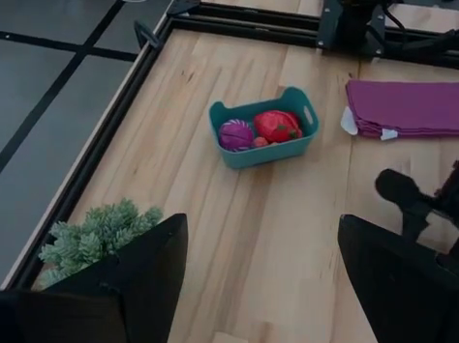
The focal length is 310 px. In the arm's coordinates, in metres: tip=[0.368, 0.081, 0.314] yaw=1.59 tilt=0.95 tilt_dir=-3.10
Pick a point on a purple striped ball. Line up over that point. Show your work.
Purple striped ball: pixel (234, 133)
Spot straight below the gripper: (251, 342)
Error right in the picture ≈ -0.017 m
Error up in the picture ≈ 0.268 m
Picture right, in the arm's axes = (cos(yaw), sin(yaw)) = (cos(1.59), sin(1.59)) = (-0.019, 1.000)
Picture up, in the arm's axes = (-sin(yaw), cos(yaw)) = (-1.000, -0.019)
Move = error right · picture right + error up · picture up = -0.017 · (-0.019, 1.000) + 0.268 · (-1.000, -0.019) = (-0.268, -0.022) m
New position = tip + move = (0.368, 0.081) + (-0.268, -0.022) = (0.100, 0.059) m
Distance to move = √((-0.268)² + (-0.022)²) = 0.269 m
Already lined up (within 0.02 m)? 0.269 ≥ 0.02, so no
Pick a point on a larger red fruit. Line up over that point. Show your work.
Larger red fruit: pixel (278, 127)
Spot straight below the gripper: (251, 342)
Error right in the picture ≈ 0.048 m
Error up in the picture ≈ 0.281 m
Picture right, in the arm's axes = (cos(yaw), sin(yaw)) = (cos(1.59), sin(1.59)) = (-0.019, 1.000)
Picture up, in the arm's axes = (-sin(yaw), cos(yaw)) = (-1.000, -0.019)
Move = error right · picture right + error up · picture up = 0.048 · (-0.019, 1.000) + 0.281 · (-1.000, -0.019) = (-0.282, 0.043) m
New position = tip + move = (0.368, 0.081) + (-0.282, 0.043) = (0.086, 0.124) m
Distance to move = √((-0.282)² + 0.043²) = 0.285 m
Already lined up (within 0.02 m)? 0.285 ≥ 0.02, so no
